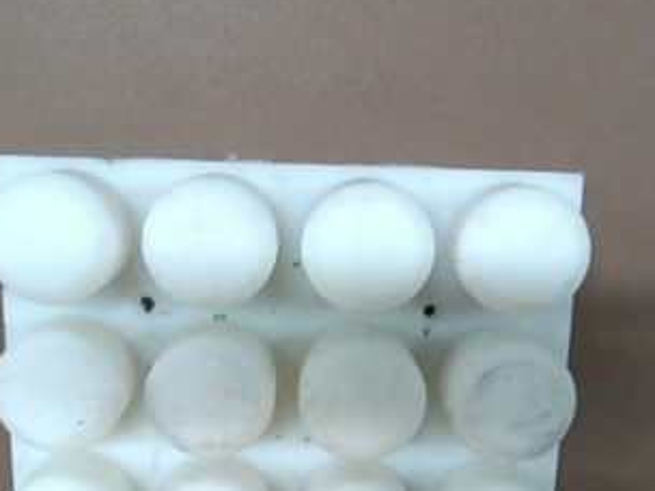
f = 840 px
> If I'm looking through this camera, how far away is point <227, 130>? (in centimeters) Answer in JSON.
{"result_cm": 18.8}
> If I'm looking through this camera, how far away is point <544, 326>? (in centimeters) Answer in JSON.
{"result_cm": 18.4}
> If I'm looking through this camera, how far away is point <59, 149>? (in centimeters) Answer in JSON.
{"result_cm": 18.8}
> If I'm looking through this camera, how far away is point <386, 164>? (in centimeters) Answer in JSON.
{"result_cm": 19.0}
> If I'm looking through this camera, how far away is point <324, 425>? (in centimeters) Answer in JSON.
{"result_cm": 17.4}
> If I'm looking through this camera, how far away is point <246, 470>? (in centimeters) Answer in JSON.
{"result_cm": 18.5}
